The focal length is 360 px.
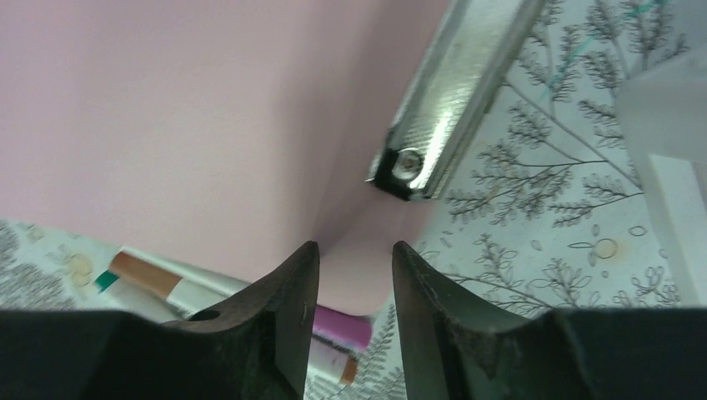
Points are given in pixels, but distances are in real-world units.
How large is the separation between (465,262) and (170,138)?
134 mm

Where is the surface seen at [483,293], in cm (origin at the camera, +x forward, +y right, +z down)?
(15.9, 5.6, 4.0)

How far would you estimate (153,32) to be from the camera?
0.135m

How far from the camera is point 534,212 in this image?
14.7cm

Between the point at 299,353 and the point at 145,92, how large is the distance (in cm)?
11.7

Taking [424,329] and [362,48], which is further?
[362,48]

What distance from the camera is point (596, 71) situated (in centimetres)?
13.1

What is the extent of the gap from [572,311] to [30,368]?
4.8 cm

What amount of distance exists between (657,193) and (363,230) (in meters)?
0.111

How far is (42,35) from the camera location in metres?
0.140

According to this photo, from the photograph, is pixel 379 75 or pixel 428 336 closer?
pixel 428 336

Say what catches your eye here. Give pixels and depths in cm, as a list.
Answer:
- shiny metal clip bar [442, 92]: 13.4 cm

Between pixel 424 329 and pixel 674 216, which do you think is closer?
pixel 424 329

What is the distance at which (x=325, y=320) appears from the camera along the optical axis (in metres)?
0.163

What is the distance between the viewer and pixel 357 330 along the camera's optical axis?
16.6 cm

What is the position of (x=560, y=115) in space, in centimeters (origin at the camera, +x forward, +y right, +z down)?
(13.6, 7.7, -3.4)

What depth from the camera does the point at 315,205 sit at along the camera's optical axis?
150mm

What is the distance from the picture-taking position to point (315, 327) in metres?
0.162
